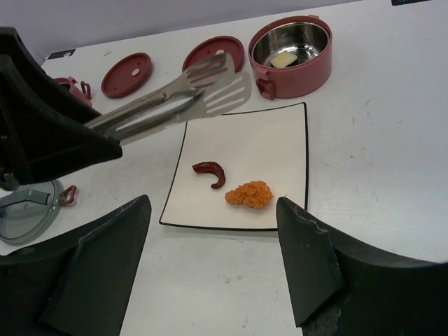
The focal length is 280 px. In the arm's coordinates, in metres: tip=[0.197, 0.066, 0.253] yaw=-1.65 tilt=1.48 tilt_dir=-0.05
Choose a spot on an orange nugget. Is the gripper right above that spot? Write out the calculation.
Orange nugget: pixel (254, 194)
Spot straight below the gripper: (277, 288)
Error right in the image ≈ -0.013 m
Error up in the image ≈ 0.112 m
Image right, in the arm's axes = (cos(yaw), sin(yaw)) = (cos(-1.65), sin(-1.65)) = (-0.079, -0.997)
Image up, in the arm's axes = (-sin(yaw), cos(yaw)) = (0.997, -0.079)
Move = error right × image right + error up × image up = -0.013 × (-0.079, -0.997) + 0.112 × (0.997, -0.079) = (0.113, 0.004) m
Target = tip + move = (0.197, 0.066) + (0.113, 0.004) = (0.310, 0.070) m
Distance to move = √(0.113² + 0.004²) = 0.113 m
Lined up (within 0.02 m)? 0.113 ≥ 0.02, so no
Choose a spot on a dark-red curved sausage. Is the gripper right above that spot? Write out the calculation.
Dark-red curved sausage: pixel (211, 167)
Spot straight below the gripper: (277, 288)
Error right in the image ≈ -0.084 m
Error up in the image ≈ 0.182 m
Image right, in the arm's axes = (cos(yaw), sin(yaw)) = (cos(-1.65), sin(-1.65)) = (-0.079, -0.997)
Image up, in the arm's axes = (-sin(yaw), cos(yaw)) = (0.997, -0.079)
Move = error right × image right + error up × image up = -0.084 × (-0.079, -0.997) + 0.182 × (0.997, -0.079) = (0.188, 0.069) m
Target = tip + move = (0.197, 0.066) + (0.188, 0.069) = (0.385, 0.135) m
Distance to move = √(0.188² + 0.069²) = 0.200 m
Lined up (within 0.02 m)? 0.200 ≥ 0.02, so no
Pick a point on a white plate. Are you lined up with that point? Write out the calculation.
White plate: pixel (257, 145)
Spot straight below the gripper: (277, 288)
Error right in the image ≈ -0.008 m
Error up in the image ≈ 0.219 m
Image right, in the arm's axes = (cos(yaw), sin(yaw)) = (cos(-1.65), sin(-1.65)) = (-0.079, -0.997)
Image up, in the arm's axes = (-sin(yaw), cos(yaw)) = (0.997, -0.079)
Move = error right × image right + error up × image up = -0.008 × (-0.079, -0.997) + 0.219 × (0.997, -0.079) = (0.219, -0.009) m
Target = tip + move = (0.197, 0.066) + (0.219, -0.009) = (0.416, 0.057) m
Distance to move = √(0.219² + (-0.009)²) = 0.219 m
Lined up (within 0.02 m)? 0.219 ≥ 0.02, so no
